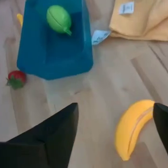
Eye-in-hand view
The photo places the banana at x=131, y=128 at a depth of 20.9 cm.
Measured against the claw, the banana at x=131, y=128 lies right.
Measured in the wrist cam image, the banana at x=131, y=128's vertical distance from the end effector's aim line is 7.6 cm down.
